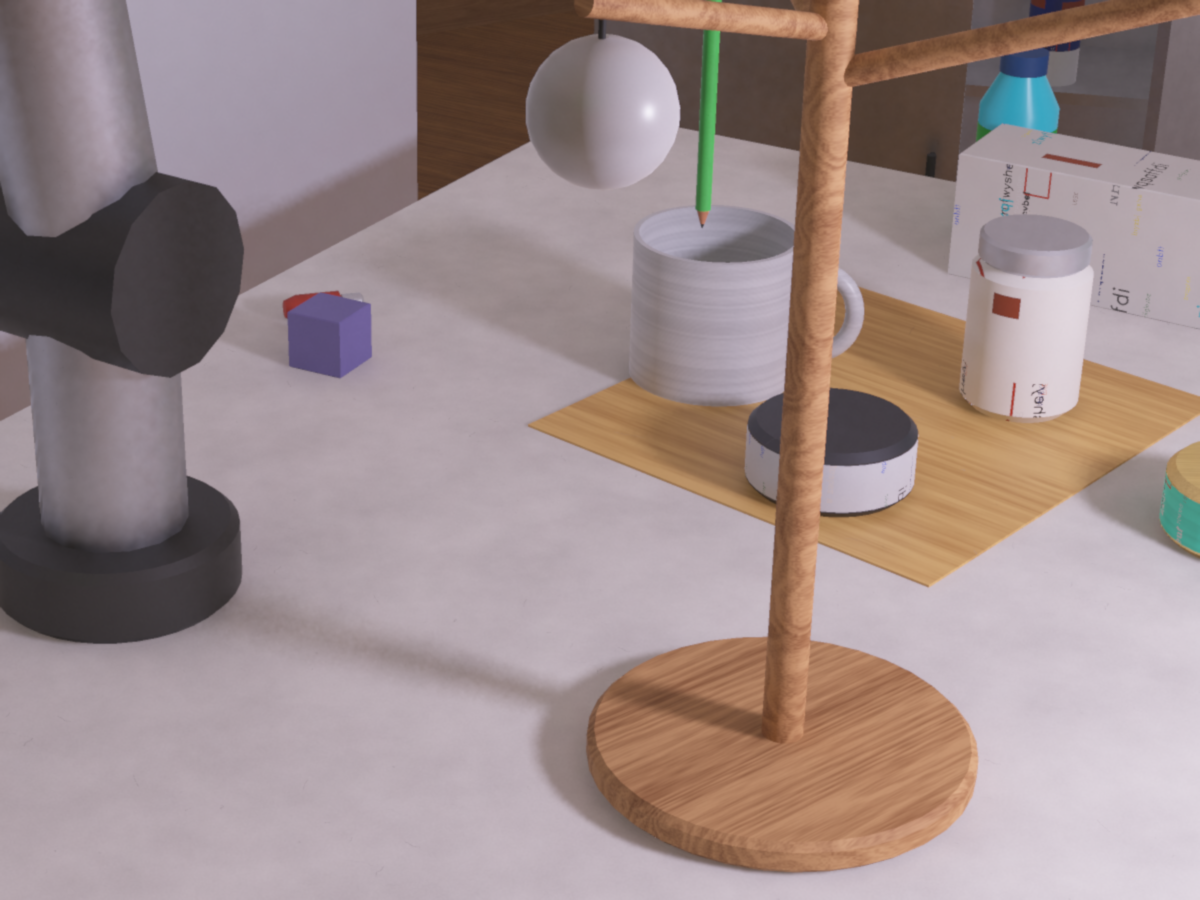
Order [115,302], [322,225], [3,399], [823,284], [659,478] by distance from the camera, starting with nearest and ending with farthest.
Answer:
[823,284] → [115,302] → [659,478] → [3,399] → [322,225]

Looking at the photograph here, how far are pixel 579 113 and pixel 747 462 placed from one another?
453 mm

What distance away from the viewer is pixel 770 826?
912 mm

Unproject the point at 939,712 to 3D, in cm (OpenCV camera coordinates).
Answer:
(14.0, 10.8, 98.9)

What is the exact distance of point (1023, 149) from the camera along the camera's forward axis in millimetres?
1446

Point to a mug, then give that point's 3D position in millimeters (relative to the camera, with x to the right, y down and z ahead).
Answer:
(717, 307), at (62, -75, 1259)

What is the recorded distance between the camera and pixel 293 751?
0.975m

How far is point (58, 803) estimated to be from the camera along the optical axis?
3.076 feet

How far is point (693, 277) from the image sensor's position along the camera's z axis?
1254mm

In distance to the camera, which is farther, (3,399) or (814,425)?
(3,399)

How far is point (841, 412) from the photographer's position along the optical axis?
3.931 ft

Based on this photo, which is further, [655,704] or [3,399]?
[3,399]

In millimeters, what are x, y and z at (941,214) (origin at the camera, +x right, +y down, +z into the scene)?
(224, -154, 1567)

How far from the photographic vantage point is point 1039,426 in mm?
1273

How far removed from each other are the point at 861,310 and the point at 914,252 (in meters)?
0.233

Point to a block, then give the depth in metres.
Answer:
[329,335], 1.298 metres

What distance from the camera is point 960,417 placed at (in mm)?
1280

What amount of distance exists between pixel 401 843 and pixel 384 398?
409mm

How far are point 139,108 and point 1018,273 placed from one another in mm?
483
